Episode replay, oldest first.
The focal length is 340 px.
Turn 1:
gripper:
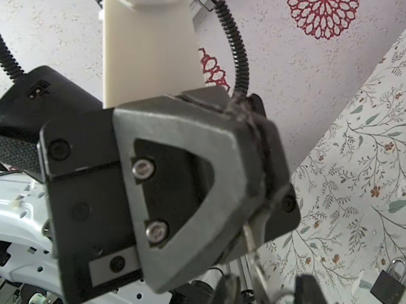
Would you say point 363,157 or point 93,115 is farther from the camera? point 363,157
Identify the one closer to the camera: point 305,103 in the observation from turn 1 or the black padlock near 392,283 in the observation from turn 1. black padlock near 392,283 in the observation from turn 1
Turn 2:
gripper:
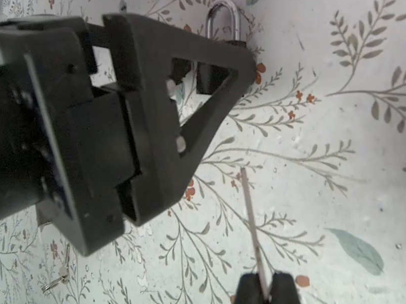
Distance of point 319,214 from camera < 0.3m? yes
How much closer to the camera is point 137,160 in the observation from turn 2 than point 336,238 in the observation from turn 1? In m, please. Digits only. 0.364
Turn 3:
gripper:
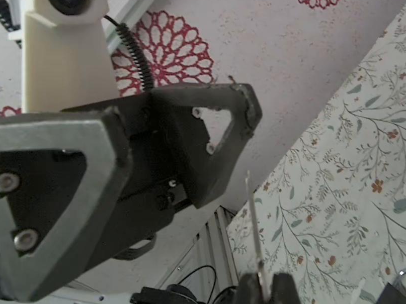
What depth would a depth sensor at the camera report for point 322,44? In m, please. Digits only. 0.647
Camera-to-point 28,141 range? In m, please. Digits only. 0.129
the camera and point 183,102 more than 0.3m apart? no
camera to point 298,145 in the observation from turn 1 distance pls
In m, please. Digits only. 0.767
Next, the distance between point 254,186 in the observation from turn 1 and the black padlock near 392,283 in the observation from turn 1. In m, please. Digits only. 0.366
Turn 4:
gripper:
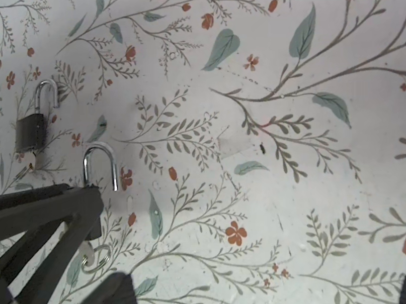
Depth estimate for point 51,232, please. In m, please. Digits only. 0.250
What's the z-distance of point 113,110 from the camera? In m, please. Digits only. 0.295
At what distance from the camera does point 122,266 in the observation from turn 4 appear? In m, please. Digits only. 0.280
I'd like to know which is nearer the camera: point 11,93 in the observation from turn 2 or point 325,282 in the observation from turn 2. point 11,93 in the observation from turn 2
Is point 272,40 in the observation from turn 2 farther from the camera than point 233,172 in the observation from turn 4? no
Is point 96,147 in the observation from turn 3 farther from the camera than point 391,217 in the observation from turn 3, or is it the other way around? point 391,217 in the observation from turn 3
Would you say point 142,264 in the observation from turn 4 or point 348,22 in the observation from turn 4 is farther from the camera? point 142,264 in the observation from turn 4
